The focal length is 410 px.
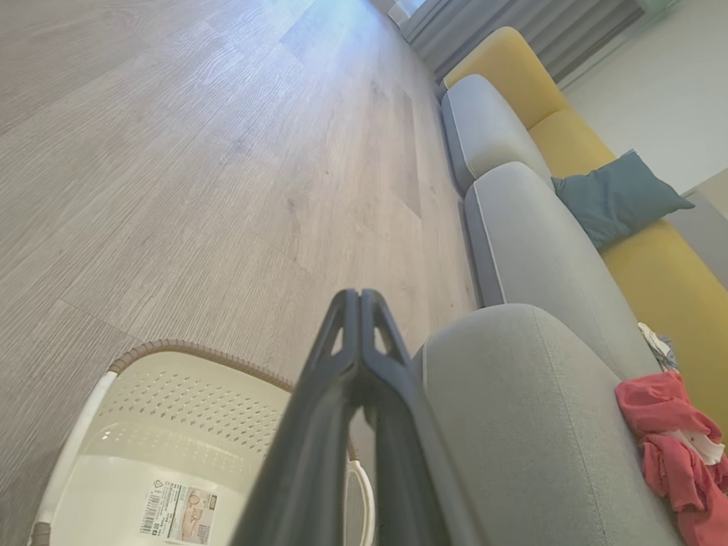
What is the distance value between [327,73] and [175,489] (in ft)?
4.858

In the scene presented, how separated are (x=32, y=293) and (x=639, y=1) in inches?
152.68

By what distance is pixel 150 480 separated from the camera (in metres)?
0.455

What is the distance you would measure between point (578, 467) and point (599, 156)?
2122 mm

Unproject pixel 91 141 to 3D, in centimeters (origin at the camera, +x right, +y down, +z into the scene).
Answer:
(-43.0, -20.7, 63.4)

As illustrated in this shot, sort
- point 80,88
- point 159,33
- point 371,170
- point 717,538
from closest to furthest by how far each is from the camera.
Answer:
point 717,538 → point 80,88 → point 159,33 → point 371,170

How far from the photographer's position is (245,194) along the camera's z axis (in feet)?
2.744

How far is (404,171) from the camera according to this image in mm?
1589

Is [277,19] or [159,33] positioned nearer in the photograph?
[159,33]

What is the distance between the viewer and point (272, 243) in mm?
821

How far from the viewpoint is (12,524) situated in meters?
0.368

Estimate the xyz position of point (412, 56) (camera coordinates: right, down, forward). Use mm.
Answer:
(357, -1626, 2987)

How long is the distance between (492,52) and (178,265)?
268.5 centimetres

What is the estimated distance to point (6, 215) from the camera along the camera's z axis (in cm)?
49.5

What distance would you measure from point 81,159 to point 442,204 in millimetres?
1346

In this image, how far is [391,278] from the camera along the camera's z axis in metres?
1.097

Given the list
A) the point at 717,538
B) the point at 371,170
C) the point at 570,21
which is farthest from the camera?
the point at 570,21

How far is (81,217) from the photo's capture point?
1.854ft

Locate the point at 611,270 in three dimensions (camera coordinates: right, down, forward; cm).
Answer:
(106.0, -1.2, 173.6)

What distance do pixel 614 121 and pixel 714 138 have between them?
704 mm

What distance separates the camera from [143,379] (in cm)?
41.1

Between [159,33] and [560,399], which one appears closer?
[560,399]
